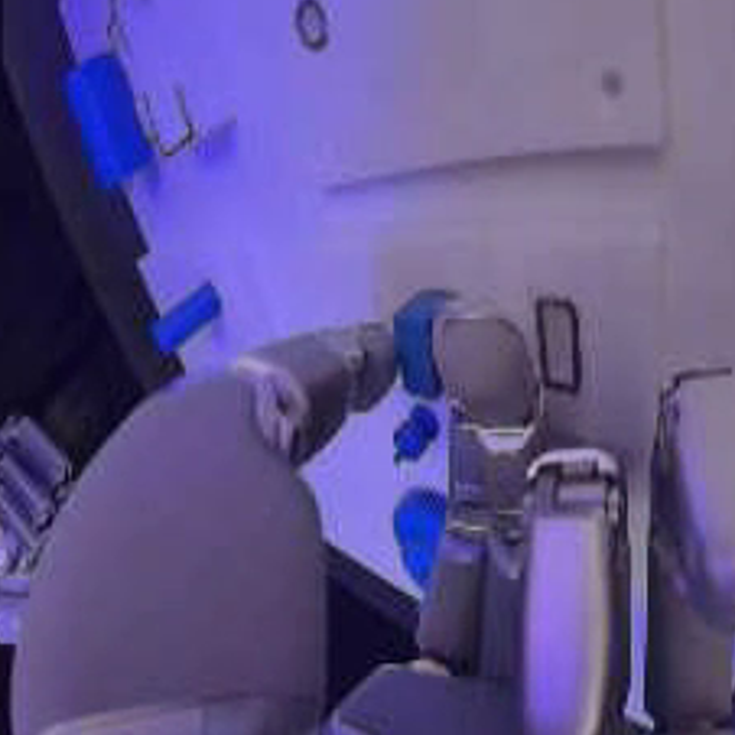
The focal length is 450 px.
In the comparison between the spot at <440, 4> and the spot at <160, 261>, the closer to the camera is the spot at <440, 4>.
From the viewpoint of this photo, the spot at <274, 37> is 13cm away.
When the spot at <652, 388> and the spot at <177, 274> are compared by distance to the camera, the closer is the spot at <652, 388>.
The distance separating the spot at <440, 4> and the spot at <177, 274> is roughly 22cm.
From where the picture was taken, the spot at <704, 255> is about 8cm away.
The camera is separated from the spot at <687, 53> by 7cm.
